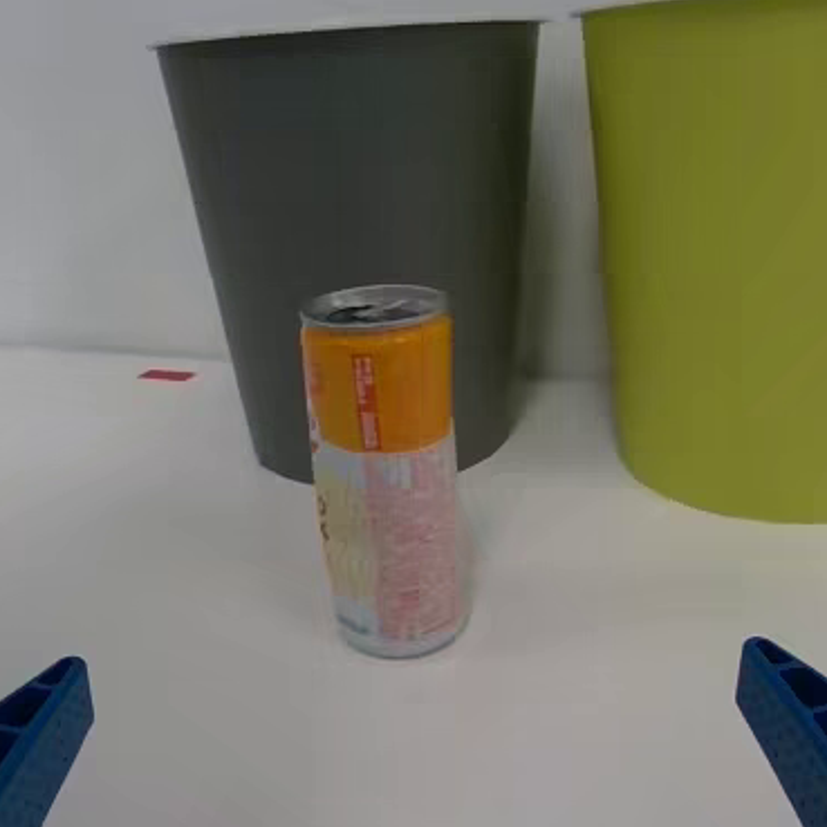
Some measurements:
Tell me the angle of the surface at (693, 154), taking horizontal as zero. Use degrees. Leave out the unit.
84
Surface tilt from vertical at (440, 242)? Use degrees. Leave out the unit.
7
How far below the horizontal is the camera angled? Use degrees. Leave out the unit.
22
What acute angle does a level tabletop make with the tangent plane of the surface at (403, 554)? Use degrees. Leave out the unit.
89
